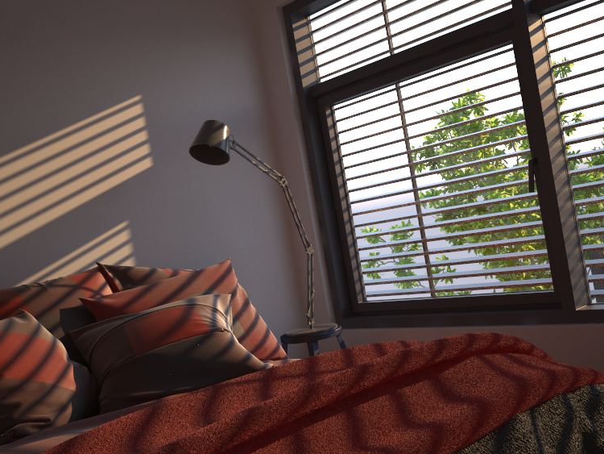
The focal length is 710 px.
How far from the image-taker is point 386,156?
396 centimetres

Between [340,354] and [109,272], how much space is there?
1.48 m

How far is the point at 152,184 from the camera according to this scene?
3.76 metres

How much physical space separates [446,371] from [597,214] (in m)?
1.45

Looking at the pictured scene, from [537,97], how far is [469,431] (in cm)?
189

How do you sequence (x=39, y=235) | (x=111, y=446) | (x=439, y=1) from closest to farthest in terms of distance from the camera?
(x=111, y=446) < (x=39, y=235) < (x=439, y=1)

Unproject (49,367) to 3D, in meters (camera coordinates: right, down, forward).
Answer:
(-0.86, 0.48, 2.47)

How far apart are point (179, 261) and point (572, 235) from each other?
198cm

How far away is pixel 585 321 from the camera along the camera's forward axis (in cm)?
307

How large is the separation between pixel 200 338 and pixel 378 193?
69.0 inches

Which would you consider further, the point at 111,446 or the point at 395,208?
the point at 395,208

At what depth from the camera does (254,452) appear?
5.20 ft

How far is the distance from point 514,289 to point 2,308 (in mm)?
2306

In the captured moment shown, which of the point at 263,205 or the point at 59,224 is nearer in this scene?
the point at 59,224

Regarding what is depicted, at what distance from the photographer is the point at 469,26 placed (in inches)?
134

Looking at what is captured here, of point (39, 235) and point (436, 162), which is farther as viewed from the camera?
point (436, 162)

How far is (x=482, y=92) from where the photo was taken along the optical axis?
11.4 ft

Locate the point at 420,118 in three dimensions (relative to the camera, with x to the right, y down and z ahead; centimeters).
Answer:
(63, -57, 376)

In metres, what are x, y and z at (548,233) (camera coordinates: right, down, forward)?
(1.13, 0.03, 3.24)

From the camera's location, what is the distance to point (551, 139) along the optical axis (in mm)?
3132

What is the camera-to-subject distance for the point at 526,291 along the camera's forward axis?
3412mm

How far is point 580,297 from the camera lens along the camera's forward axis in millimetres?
3141

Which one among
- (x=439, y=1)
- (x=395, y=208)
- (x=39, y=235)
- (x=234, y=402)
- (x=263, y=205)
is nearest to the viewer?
(x=234, y=402)
